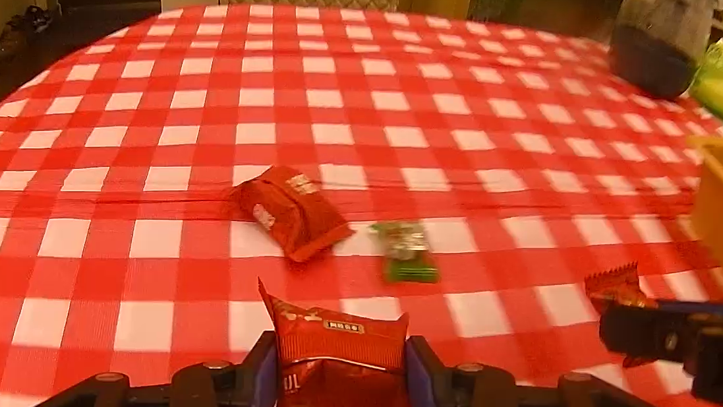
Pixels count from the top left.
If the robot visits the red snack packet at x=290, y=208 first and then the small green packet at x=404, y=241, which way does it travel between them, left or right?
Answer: Right
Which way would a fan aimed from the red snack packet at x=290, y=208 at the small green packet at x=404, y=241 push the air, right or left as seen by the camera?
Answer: Right
